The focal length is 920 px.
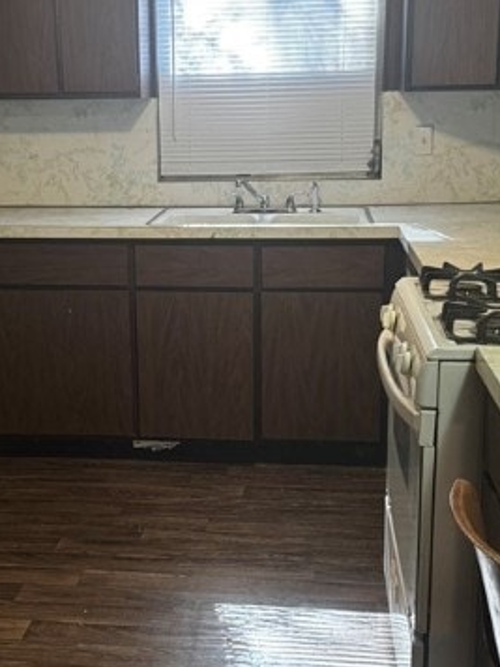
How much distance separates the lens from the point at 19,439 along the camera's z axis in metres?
3.56

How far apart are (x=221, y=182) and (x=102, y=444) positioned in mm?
1167

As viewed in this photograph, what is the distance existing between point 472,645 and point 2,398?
7.04 ft

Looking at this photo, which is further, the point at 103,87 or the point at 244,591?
the point at 103,87

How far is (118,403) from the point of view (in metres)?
3.43

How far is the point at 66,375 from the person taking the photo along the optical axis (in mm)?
3428

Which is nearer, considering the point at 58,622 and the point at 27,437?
the point at 58,622

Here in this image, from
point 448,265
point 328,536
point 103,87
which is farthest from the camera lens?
point 103,87

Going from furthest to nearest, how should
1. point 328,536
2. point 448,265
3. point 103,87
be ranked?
1. point 103,87
2. point 328,536
3. point 448,265

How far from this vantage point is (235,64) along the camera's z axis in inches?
144

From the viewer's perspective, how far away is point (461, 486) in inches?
52.7

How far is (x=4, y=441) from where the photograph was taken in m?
3.56

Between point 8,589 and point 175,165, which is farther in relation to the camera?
point 175,165

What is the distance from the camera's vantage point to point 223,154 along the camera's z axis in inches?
148

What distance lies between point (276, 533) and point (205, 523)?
0.24 m

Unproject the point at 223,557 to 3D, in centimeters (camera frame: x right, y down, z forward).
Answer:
(-8, 67, 278)

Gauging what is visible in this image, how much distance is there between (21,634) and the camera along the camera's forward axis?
239cm

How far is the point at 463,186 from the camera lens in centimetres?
370

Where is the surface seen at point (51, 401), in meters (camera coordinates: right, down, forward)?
(-0.75, 0.26, 3.46)

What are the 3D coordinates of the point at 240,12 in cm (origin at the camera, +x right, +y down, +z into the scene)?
(-4, -127, 361)

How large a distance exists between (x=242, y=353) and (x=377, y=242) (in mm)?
624

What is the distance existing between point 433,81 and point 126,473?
71.4 inches

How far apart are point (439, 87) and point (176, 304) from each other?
1.23m
